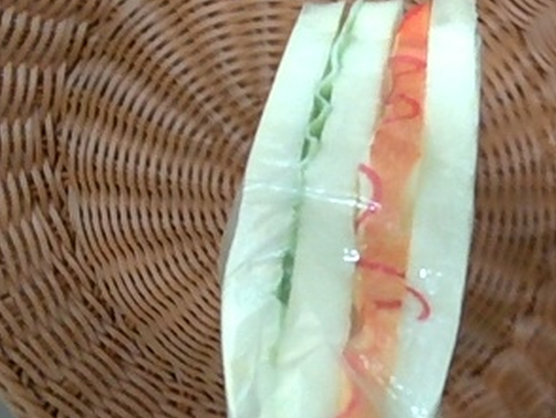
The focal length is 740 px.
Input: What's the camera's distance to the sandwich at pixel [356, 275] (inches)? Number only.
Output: 5.7
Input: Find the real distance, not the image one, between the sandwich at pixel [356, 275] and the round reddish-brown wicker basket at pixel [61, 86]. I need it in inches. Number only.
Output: 8.8
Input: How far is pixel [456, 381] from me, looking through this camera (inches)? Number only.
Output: 12.4
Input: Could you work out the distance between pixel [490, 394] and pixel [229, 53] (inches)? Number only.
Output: 7.0
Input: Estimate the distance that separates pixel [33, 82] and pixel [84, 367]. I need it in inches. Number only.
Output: 4.9
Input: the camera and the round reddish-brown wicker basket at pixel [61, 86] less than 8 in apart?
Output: No
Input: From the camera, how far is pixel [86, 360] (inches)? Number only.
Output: 13.4
